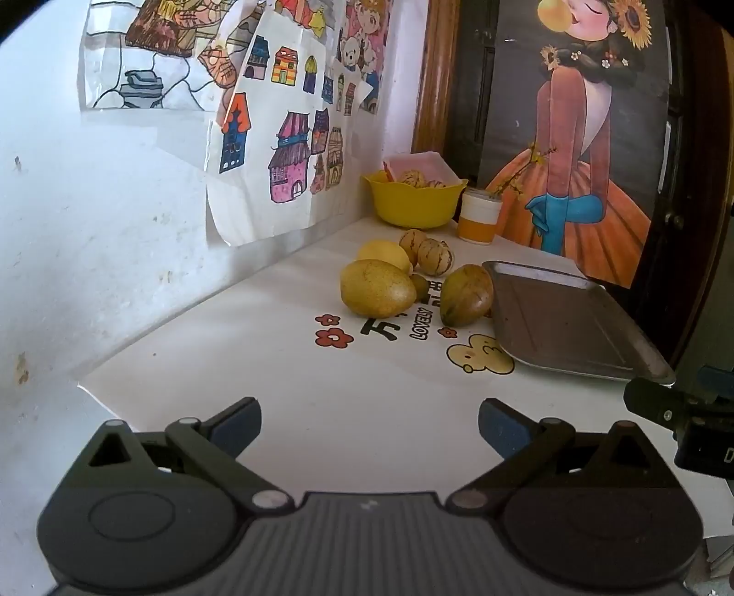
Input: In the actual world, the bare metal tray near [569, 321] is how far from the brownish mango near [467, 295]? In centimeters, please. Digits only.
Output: 16.9
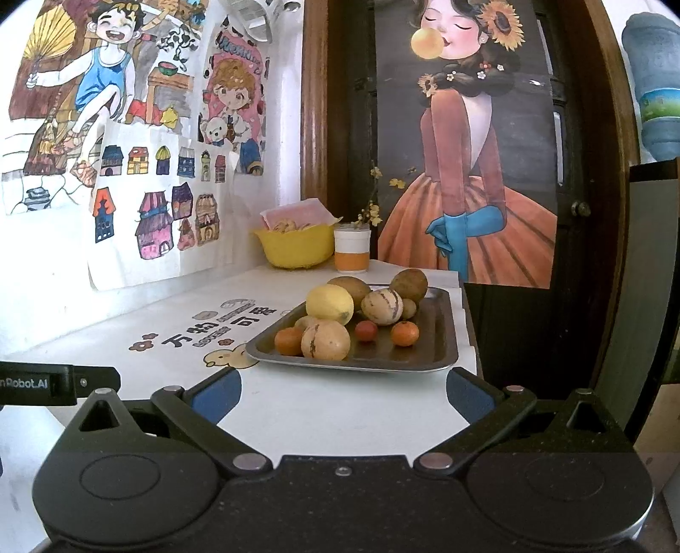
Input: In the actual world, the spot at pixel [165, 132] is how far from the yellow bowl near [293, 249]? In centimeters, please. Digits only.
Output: 36.8
